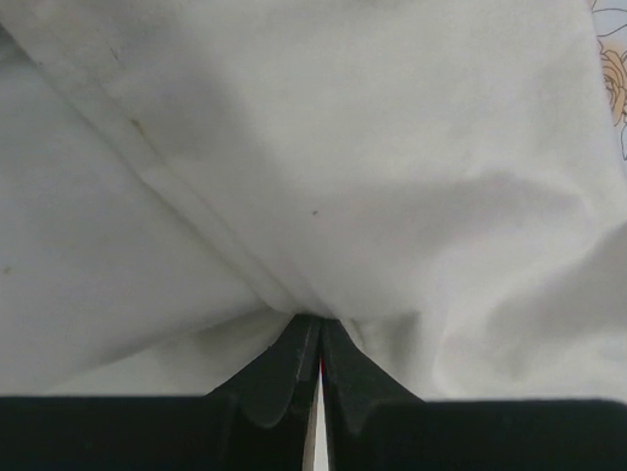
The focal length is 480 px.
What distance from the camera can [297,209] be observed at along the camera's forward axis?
14.0cm

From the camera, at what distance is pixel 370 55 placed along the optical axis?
0.134 metres

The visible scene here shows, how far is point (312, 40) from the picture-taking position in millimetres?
128

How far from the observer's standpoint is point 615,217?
6.67 inches

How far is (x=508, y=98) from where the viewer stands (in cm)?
14.7

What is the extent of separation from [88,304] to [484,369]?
0.135 m

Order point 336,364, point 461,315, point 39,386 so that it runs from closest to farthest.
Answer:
point 336,364 < point 39,386 < point 461,315

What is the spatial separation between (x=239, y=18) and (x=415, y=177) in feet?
0.217

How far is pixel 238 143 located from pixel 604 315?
14.9 centimetres

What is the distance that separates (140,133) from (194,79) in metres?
0.020

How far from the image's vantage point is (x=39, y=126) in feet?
0.389

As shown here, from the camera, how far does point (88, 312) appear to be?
0.444ft

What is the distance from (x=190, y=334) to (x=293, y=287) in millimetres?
35

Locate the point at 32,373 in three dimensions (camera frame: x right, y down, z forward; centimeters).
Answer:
(-8.2, 4.0, 13.7)

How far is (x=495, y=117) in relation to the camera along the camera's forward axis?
0.148m

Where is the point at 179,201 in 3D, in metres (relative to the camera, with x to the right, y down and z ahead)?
(-0.037, -0.009, 0.133)

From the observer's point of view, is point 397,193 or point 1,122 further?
point 397,193

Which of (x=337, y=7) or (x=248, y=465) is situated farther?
(x=337, y=7)

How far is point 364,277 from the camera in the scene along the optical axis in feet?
0.494

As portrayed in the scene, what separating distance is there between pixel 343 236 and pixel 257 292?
3.1cm

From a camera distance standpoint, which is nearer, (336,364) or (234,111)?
(336,364)

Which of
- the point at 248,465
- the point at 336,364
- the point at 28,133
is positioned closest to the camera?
the point at 248,465

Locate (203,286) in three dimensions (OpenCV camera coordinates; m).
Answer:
(-0.032, 0.015, 0.141)
